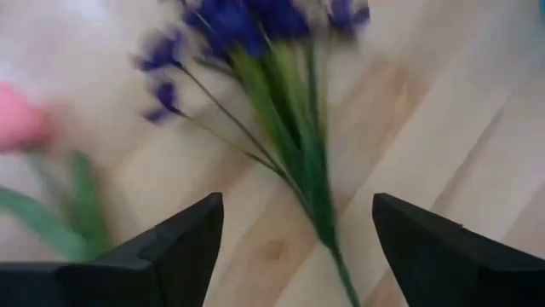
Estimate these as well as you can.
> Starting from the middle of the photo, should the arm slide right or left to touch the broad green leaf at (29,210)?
left
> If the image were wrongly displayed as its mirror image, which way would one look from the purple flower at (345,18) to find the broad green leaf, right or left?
right
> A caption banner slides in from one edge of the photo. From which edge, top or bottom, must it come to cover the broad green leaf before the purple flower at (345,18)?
bottom
